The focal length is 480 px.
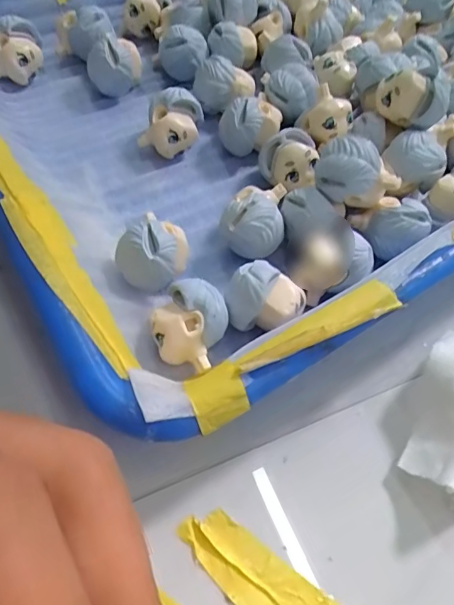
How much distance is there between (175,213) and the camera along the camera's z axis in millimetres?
199

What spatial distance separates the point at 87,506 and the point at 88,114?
193mm

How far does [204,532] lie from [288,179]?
0.13 metres

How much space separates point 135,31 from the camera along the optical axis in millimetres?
253

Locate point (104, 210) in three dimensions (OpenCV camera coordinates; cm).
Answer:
(-4.9, -3.7, 19.4)

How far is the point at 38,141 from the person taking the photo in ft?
0.68

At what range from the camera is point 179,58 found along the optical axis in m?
0.23

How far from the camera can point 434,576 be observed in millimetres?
139

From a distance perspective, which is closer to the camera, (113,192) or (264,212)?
(264,212)

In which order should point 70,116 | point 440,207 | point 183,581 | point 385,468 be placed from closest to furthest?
point 183,581 → point 385,468 → point 440,207 → point 70,116

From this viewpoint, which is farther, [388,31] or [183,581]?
[388,31]

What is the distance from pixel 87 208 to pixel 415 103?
0.453 feet

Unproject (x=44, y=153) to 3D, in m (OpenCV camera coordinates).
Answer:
(-0.076, -0.062, 0.202)

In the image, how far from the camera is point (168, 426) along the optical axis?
126 mm

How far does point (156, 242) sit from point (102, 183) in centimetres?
5.9

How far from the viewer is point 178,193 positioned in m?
0.20

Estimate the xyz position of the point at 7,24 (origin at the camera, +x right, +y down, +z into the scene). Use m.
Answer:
(-0.099, -0.125, 0.217)

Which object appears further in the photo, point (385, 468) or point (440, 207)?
point (440, 207)

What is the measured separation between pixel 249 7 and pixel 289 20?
0.02 meters

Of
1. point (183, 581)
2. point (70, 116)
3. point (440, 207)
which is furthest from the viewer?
point (70, 116)

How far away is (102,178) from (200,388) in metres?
0.11

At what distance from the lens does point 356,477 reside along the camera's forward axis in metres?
0.15

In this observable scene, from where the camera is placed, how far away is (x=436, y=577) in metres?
0.14
